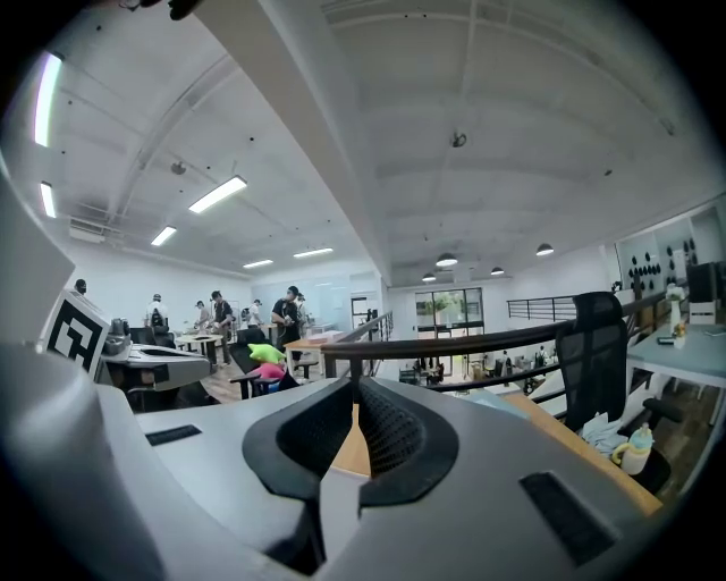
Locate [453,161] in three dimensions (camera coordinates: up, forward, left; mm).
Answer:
(2271, 2338, -1611)

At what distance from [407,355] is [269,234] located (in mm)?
5312

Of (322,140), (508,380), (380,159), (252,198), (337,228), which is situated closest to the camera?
(508,380)

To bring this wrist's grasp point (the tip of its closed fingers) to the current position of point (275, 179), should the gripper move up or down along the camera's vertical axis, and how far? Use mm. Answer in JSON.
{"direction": "up", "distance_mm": 2121}

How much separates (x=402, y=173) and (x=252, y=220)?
3.735 meters

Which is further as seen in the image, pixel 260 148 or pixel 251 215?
pixel 251 215

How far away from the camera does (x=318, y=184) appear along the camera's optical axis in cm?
294.1

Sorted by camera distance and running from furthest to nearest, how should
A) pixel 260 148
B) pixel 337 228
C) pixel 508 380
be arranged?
pixel 337 228 → pixel 260 148 → pixel 508 380

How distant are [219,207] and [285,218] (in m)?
1.610

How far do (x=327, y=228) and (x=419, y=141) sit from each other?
10.886 ft

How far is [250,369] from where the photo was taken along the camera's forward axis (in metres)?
1.328

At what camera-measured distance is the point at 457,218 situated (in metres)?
4.177

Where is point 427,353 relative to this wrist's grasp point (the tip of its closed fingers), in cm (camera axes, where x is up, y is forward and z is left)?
(-22.1, 61.3, -30.7)

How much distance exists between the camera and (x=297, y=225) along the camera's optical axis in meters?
4.394

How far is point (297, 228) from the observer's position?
4598 millimetres

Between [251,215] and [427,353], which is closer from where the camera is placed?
[427,353]

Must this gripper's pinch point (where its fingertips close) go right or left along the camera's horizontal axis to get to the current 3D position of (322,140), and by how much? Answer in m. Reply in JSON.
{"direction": "left", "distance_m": 0.215}

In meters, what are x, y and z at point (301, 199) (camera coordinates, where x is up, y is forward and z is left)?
(2.012, 3.325, 1.271)

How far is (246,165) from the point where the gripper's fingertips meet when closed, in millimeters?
3465

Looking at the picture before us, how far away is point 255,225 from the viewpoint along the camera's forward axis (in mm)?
4082

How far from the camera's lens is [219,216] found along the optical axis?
130.04 inches

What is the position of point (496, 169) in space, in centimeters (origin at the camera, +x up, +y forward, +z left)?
(232.9, 232.4, -257.4)

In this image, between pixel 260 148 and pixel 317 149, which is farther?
pixel 260 148

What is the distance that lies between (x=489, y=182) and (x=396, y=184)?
1993 millimetres

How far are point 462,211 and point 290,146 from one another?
13.548ft

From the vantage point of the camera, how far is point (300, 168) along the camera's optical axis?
2467 mm

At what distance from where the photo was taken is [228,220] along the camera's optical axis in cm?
360.5
